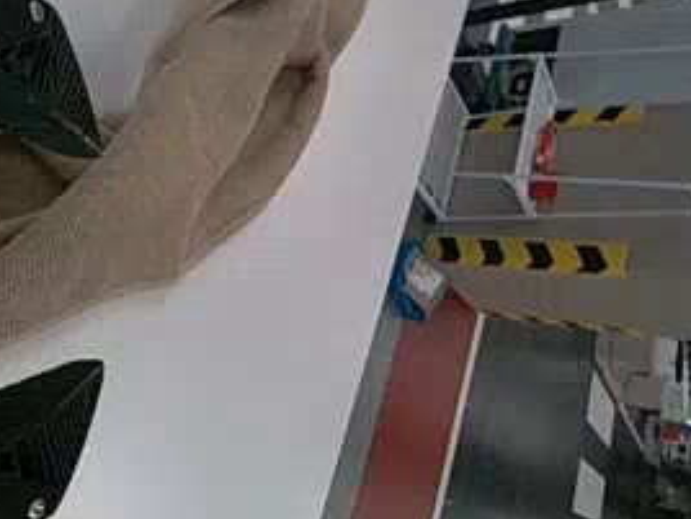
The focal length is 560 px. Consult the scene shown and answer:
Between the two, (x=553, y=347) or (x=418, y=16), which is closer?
(x=418, y=16)

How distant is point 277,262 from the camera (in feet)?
1.532

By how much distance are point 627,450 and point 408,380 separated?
8.210 meters

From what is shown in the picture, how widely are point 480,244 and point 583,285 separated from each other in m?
0.434

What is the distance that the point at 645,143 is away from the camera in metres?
2.205

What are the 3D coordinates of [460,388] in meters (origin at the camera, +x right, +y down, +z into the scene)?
(0.607, 0.689, 3.042)

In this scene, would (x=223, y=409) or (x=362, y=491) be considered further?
(x=362, y=491)

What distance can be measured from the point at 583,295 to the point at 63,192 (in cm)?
243.4

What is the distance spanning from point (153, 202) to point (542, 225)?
213.3cm

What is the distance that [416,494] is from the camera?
2669 mm

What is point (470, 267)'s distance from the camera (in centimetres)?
248.5

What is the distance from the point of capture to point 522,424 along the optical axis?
413.8cm

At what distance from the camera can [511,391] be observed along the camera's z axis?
3.841m

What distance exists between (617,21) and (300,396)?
2.612 meters

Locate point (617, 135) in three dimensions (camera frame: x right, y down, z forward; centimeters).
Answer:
(107.0, -49.0, 227.6)

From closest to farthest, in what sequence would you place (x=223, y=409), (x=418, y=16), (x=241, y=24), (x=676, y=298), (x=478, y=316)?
1. (x=241, y=24)
2. (x=223, y=409)
3. (x=418, y=16)
4. (x=676, y=298)
5. (x=478, y=316)

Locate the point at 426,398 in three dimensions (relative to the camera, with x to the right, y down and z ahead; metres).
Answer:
(0.379, 0.659, 2.686)

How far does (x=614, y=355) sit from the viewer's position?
6469 millimetres

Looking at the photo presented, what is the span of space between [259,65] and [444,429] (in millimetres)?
2808

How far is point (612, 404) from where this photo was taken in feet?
25.131

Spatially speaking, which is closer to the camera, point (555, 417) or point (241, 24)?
point (241, 24)

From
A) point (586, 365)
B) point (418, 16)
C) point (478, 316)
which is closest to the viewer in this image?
point (418, 16)

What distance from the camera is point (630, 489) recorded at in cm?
960.2
